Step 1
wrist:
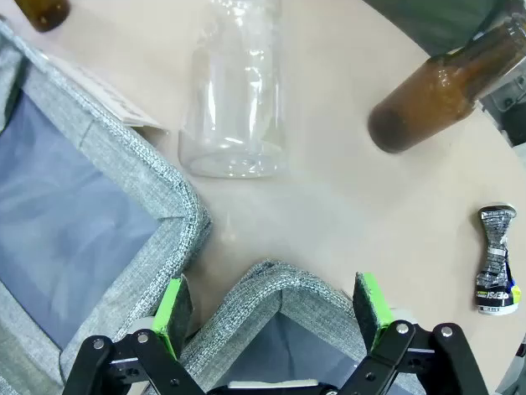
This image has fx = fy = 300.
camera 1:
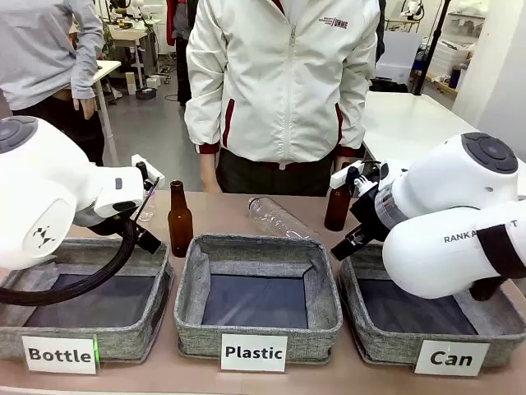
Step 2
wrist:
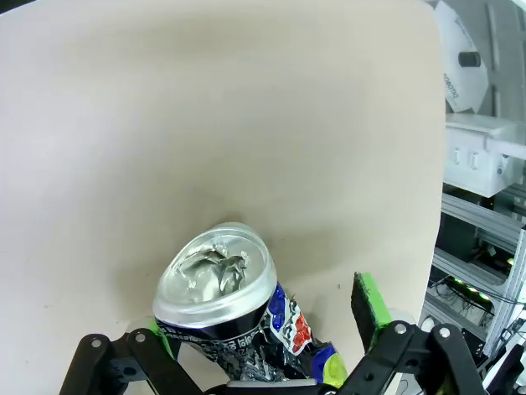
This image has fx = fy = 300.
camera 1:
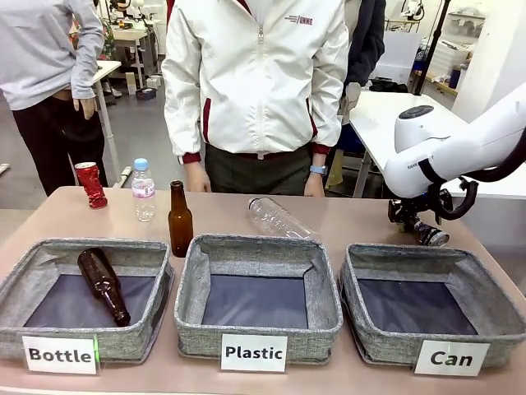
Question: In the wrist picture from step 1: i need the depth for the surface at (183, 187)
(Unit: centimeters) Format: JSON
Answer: {"estimate_cm": 16.8}

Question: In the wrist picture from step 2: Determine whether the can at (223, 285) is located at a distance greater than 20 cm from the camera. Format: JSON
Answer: {"estimate": false}

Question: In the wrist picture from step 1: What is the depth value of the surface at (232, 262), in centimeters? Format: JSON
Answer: {"estimate_cm": 25.9}

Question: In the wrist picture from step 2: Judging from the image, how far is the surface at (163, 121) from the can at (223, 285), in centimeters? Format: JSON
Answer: {"estimate_cm": 7.4}

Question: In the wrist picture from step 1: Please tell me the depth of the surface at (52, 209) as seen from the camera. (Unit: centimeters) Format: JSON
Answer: {"estimate_cm": 23.7}

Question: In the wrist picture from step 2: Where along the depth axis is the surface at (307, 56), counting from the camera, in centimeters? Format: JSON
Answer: {"estimate_cm": 13.9}

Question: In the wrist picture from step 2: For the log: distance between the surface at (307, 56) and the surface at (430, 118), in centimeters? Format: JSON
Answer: {"estimate_cm": 10.3}

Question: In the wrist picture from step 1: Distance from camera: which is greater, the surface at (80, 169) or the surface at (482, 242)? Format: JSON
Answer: {"estimate": "surface at (482, 242)"}

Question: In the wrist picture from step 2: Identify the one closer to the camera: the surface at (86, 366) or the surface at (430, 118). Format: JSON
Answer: {"estimate": "surface at (86, 366)"}

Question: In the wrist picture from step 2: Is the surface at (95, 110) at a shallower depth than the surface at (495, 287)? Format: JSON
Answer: {"estimate": true}

